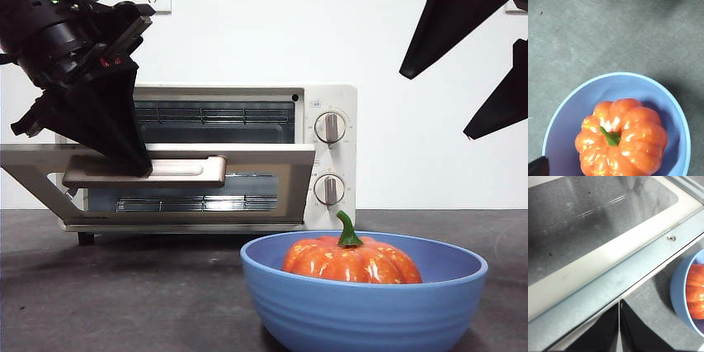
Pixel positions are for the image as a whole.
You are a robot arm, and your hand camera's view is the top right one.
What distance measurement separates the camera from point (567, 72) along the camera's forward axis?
0.34 m

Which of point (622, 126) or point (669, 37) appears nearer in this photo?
point (622, 126)

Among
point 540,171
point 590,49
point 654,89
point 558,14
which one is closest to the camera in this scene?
point 540,171

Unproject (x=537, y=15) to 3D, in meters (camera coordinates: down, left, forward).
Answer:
(-0.100, 0.107, 0.392)

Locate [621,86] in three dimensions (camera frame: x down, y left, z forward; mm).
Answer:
(-1, -6, 261)

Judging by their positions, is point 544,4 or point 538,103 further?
point 544,4

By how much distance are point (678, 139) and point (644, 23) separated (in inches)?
5.78

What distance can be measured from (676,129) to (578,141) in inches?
3.51

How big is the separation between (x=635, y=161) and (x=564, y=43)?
20.3 centimetres

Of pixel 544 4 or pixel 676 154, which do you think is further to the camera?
pixel 544 4

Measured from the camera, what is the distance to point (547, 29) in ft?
1.24

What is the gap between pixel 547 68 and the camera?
35.6cm

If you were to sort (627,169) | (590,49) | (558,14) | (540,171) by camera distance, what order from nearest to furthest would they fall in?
(540,171)
(627,169)
(590,49)
(558,14)

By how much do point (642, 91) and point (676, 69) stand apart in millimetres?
51

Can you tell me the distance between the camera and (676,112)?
226 mm

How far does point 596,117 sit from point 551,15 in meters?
0.20

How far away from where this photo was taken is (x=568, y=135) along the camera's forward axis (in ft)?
0.88

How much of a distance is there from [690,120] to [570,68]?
6.40 inches

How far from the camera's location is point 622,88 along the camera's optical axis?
0.26 m

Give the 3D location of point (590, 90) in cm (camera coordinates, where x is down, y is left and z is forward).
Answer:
(0.2, 2.4, 26.2)

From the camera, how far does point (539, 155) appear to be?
320mm

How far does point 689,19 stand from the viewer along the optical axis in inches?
11.55

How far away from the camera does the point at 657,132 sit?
0.22 meters
